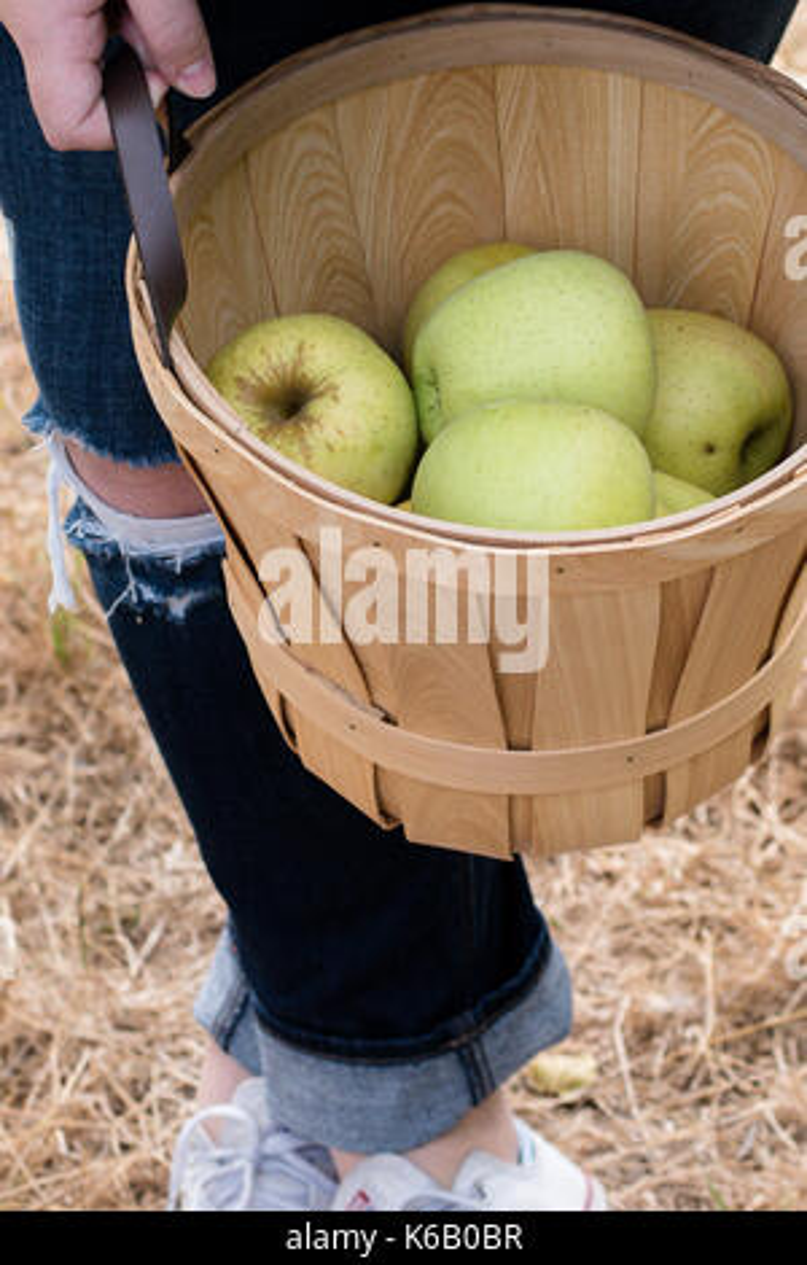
How long is the green apple near <536, 469> in actual size? In centimetres, please. Number only. 8.5
The rolled jeans cuff near <383, 1080>, length end to end? In centimetres, please. Number only. 16.2
checking depth order, the rolled jeans cuff near <383, 1080> or the green apple near <536, 469> nearer the camera? green apple
